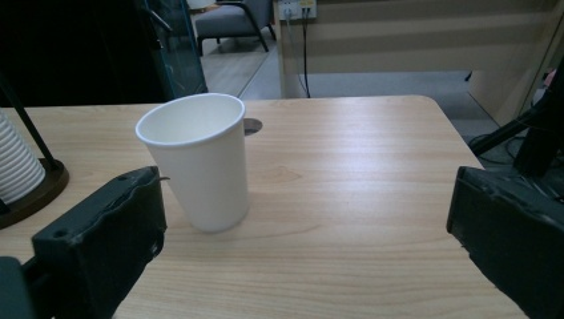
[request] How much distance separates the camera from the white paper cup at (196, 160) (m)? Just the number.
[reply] 0.18
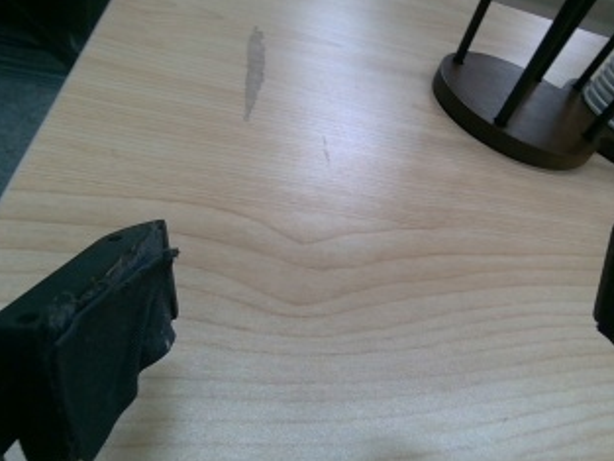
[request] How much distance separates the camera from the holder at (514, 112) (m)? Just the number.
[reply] 0.24
